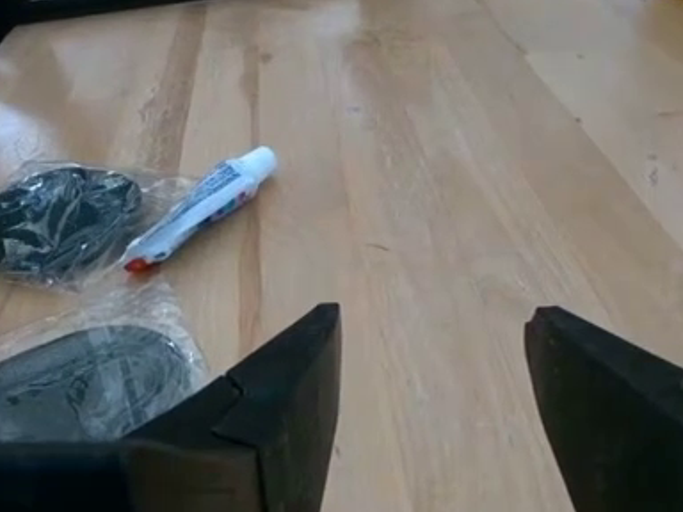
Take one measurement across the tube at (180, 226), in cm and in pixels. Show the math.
True span ≈ 9.3 cm
Edges: (131, 269), (270, 150)
Span in the image = √((270 − 131)² + (269 − 150)²) = 183 px
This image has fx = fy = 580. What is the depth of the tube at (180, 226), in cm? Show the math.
Distance = focal length × true span / span in the image = 580 × 9.3 / 183 = 29.5 cm
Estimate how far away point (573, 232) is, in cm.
26.8
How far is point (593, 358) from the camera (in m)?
0.080
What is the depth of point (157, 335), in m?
0.238
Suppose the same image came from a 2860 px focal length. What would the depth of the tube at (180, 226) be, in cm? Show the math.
Distance = focal length × true span / span in the image = 2860 × 9.3 / 183 = 145.3 cm
